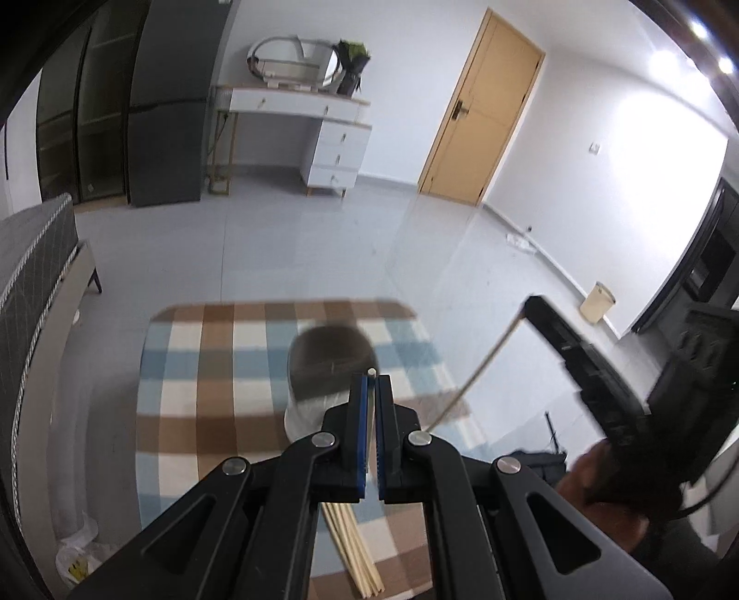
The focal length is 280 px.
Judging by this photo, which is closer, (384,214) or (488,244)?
(384,214)

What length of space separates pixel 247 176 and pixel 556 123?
2.90 m

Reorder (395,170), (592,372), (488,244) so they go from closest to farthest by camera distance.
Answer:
(592,372) → (488,244) → (395,170)

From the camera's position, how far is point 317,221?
1.58m

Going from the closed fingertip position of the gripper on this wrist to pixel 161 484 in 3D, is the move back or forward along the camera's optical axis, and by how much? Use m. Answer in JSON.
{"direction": "forward", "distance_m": 0.129}

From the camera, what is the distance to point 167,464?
28.5cm

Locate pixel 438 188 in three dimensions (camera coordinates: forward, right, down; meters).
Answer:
(2.650, 0.718, -1.296)

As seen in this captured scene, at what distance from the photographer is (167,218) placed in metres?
1.22

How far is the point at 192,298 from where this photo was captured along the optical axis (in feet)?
3.04

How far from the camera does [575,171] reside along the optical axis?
187.6cm

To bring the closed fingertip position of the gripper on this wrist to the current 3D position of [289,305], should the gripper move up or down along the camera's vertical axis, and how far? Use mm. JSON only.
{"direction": "up", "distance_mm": 53}

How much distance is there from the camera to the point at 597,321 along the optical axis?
1903 millimetres

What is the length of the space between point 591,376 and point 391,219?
1.92 meters

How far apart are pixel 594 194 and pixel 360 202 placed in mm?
2096

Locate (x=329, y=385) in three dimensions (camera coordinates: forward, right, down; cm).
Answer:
(33.1, -4.6, 8.4)

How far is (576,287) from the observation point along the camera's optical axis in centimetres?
211.0

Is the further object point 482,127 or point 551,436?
point 482,127

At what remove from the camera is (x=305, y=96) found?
1.23 metres

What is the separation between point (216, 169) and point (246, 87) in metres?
0.76

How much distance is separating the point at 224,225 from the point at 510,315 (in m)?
1.64

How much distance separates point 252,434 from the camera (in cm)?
36.8

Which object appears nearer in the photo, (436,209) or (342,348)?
(342,348)

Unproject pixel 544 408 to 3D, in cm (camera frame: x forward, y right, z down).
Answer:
(104.9, 78.6, 41.7)

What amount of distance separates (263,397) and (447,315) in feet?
3.41

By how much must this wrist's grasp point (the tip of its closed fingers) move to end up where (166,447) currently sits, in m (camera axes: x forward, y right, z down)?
(0.169, -0.289, 0.155)

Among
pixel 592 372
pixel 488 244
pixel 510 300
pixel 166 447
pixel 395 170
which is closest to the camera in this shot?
pixel 592 372

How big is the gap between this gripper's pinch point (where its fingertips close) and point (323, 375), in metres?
0.20
